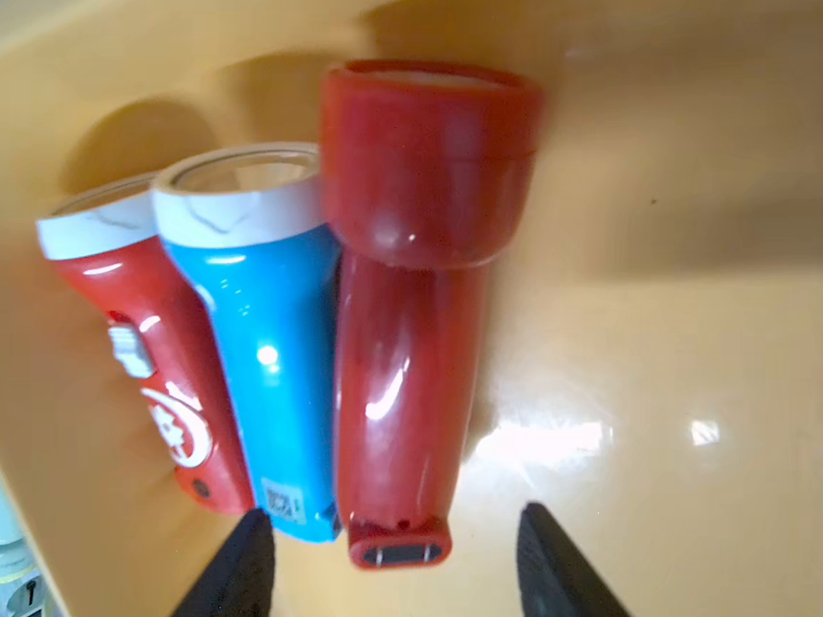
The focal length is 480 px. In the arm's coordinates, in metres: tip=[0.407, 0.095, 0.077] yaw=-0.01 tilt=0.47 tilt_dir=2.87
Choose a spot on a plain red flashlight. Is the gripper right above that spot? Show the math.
Plain red flashlight: at (402, 326)
Going straight down, the gripper lands at: (433, 439)
Error right in the image ≈ -0.007 m
Error up in the image ≈ 0.028 m
Image right, in the arm's axes = (cos(yaw), sin(yaw)) = (cos(-0.01), sin(-0.01)) = (1.000, -0.010)
Image up, in the arm's axes = (-sin(yaw), cos(yaw)) = (0.010, 1.000)
Move = error right · image right + error up · image up = -0.007 · (1.000, -0.010) + 0.028 · (0.010, 1.000) = (-0.007, 0.028) m
Goal = tip + move = (0.407, 0.095) + (-0.007, 0.028) = (0.400, 0.123) m
Length of the move = √((-0.007)² + 0.028²) = 0.029 m
Lined up (within 0.02 m)? 0.029 ≥ 0.02, so no
